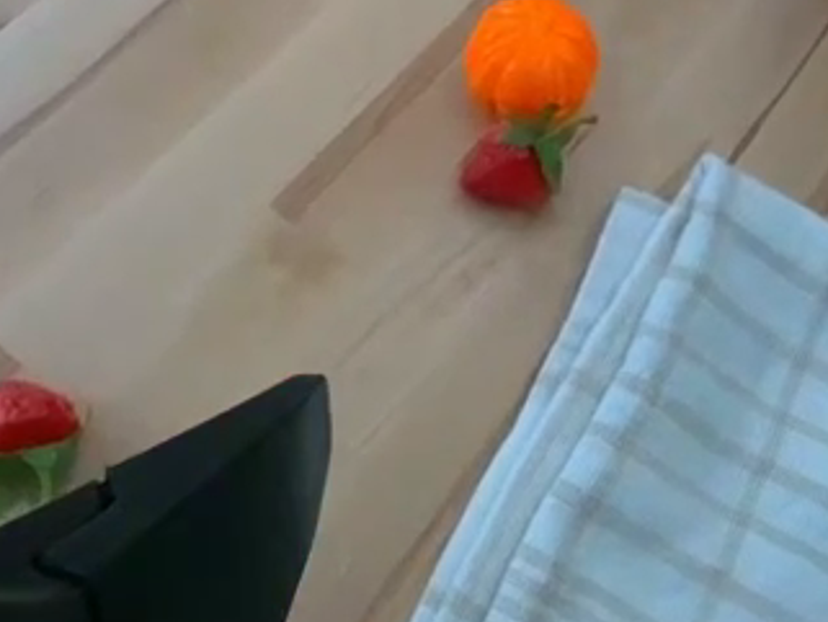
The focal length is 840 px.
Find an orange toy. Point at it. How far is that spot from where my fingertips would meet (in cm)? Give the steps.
Where the fingertips would meet: pixel (602, 413), depth ≈ 11.0 cm
Orange toy: pixel (532, 50), depth ≈ 31.4 cm
Forward = object depth - fingertip depth = 31.4 - 11.0 = 20.4 cm
Right of the fingertips ≈ -0.7 cm
Down from the fingertips ≈ -10.1 cm
Total distance = √(forward² + right² + down²) = √(20.4² + (-0.7)² + (-10.1)²) = 22.8 cm
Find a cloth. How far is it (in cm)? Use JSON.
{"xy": [669, 584], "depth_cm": 25.6}
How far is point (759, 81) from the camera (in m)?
0.367
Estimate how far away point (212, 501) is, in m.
0.075
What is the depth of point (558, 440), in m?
0.263
